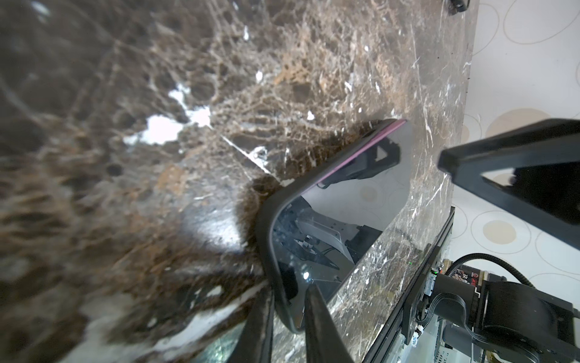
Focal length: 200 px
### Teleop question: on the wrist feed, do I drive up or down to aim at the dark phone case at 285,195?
Up

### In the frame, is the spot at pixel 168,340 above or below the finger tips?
Below

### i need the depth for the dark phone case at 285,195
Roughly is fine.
9 cm

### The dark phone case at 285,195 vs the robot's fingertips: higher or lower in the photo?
Higher

